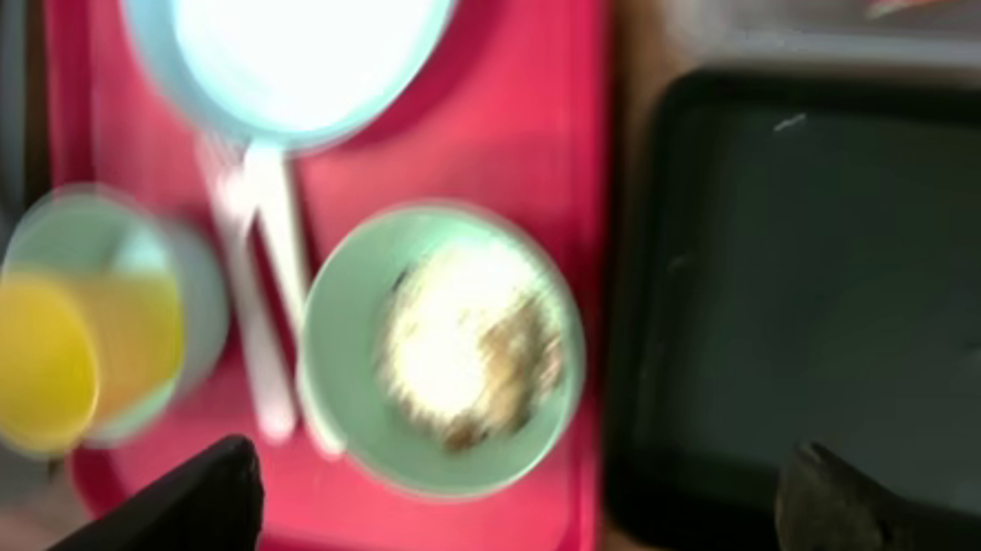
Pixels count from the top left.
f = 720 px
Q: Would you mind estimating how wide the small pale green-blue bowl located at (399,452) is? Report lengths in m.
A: I'd put it at 0.118 m.
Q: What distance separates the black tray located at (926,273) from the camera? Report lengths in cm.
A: About 27.2 cm from the camera.
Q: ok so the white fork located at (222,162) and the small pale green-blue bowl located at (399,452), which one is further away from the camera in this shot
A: The white fork is more distant.
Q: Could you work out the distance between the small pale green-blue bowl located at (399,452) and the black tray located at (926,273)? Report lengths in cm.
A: I'd say 22.6 cm.
